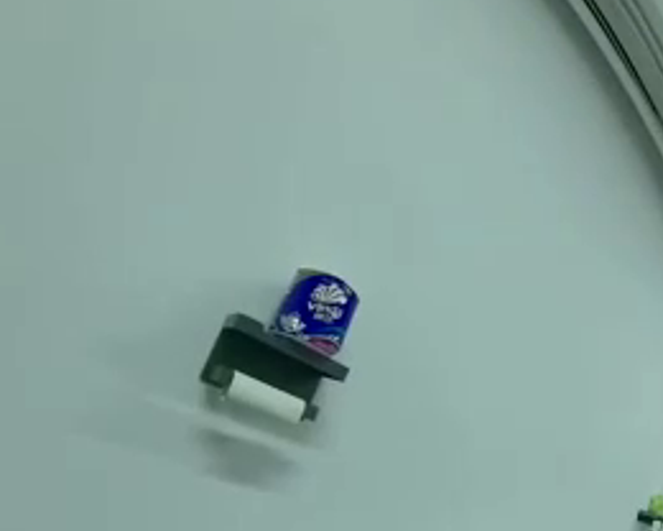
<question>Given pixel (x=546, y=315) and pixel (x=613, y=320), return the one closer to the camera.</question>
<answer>Pixel (x=546, y=315)</answer>
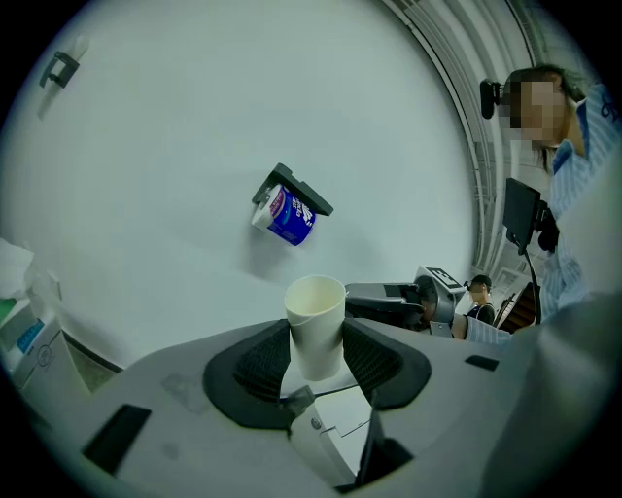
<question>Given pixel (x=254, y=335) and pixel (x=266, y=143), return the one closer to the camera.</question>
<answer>Pixel (x=254, y=335)</answer>
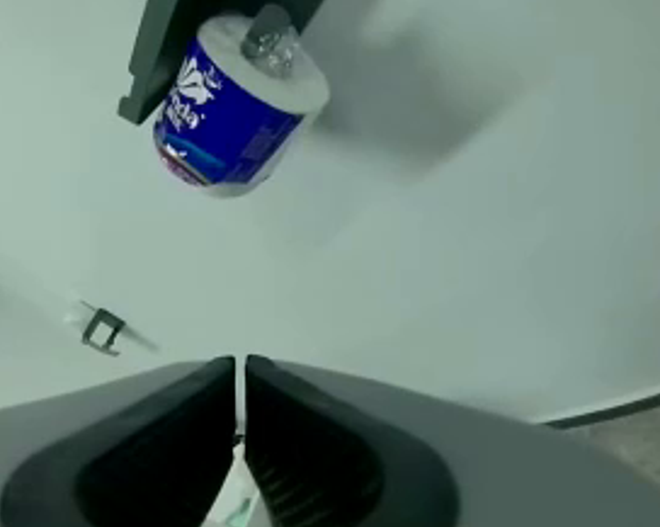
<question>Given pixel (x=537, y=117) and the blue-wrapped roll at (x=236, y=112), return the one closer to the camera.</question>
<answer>The blue-wrapped roll at (x=236, y=112)</answer>
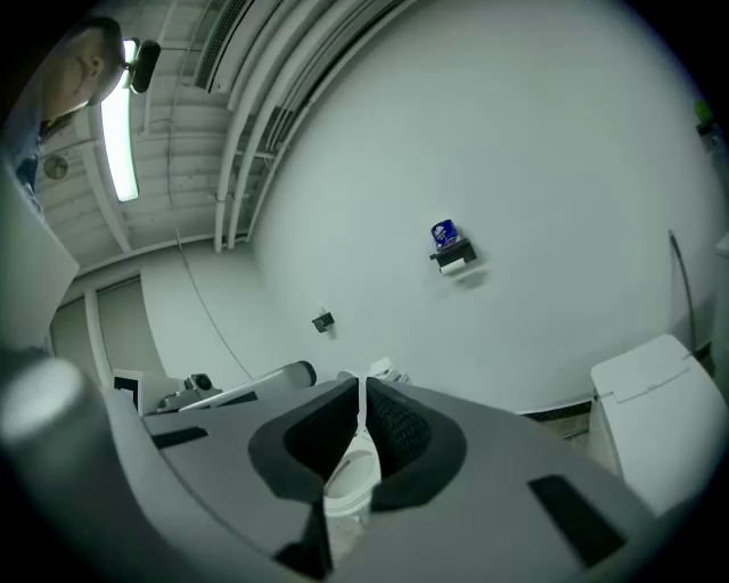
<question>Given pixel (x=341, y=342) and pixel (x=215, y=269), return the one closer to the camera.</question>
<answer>Pixel (x=341, y=342)</answer>
